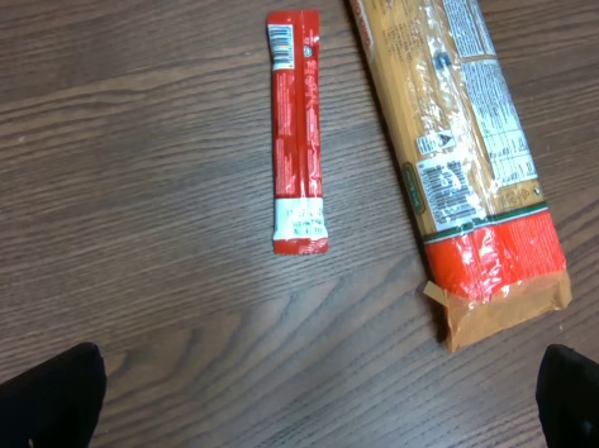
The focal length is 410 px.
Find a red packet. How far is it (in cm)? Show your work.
Location: (302, 234)
Edge pixels: (274, 133), (320, 131)
Size in the image = sqrt((320 - 274)**2 + (133 - 131)**2) = 46 px
Actual size ~ 2.8 cm
Depth = focal length * actual size / size in the image = 410 * 2.8 / 46 = 25.0 cm
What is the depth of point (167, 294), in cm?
24.1
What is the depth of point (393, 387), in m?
0.255
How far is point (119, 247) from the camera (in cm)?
24.0
